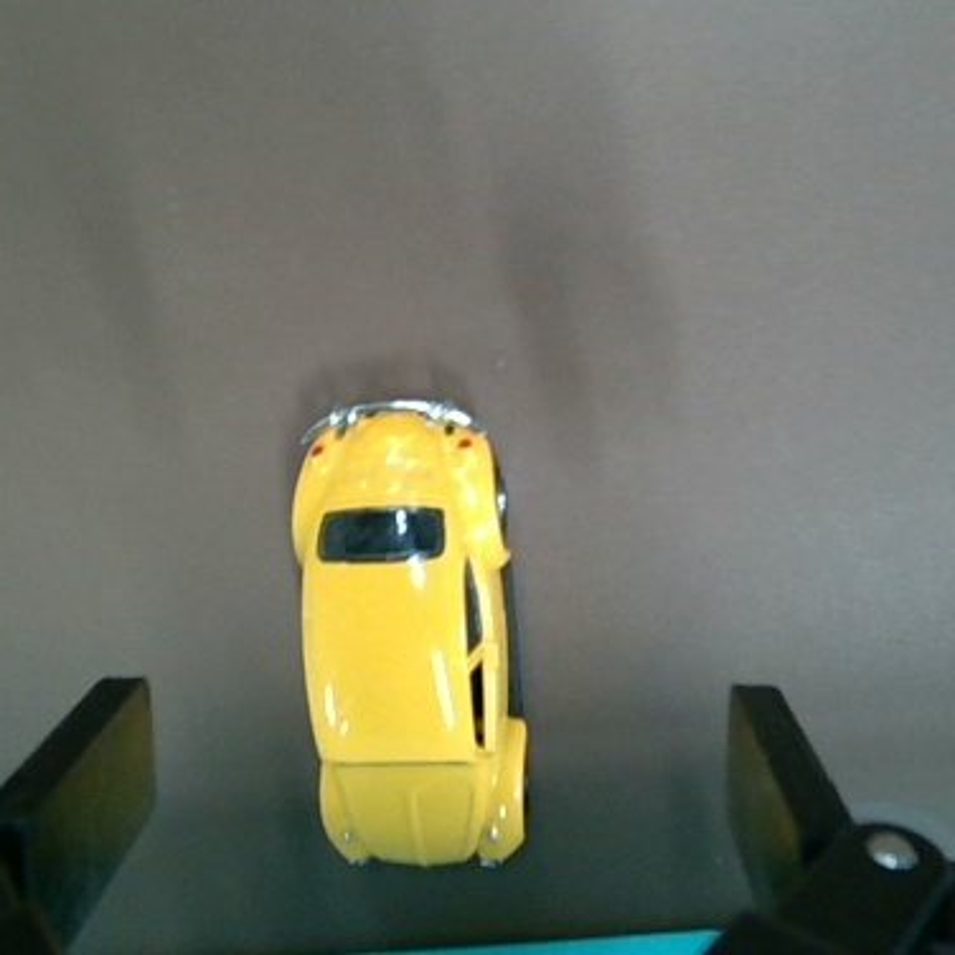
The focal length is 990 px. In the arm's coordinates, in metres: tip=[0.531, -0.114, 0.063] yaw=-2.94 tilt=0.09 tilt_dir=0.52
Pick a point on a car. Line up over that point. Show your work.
Car: at (410, 684)
Spot straight below the gripper: (479, 601)
Error right in the image ≈ -0.014 m
Error up in the image ≈ -0.014 m
Image right, in the arm's axes = (cos(yaw), sin(yaw)) = (cos(-2.94), sin(-2.94)) = (-0.980, -0.200)
Image up, in the arm's axes = (-sin(yaw), cos(yaw)) = (0.200, -0.980)
Move = error right × image right + error up × image up = -0.014 × (-0.980, -0.200) + (-0.014) × (0.200, -0.980) = (0.011, 0.017) m
Goal = tip + move = (0.531, -0.114) + (0.011, 0.017) = (0.542, -0.097) m
Length of the move = √(0.011² + 0.017²) = 0.02025 m
Already lined up (within 0.02 m)? 0.02025 ≥ 0.02, so no
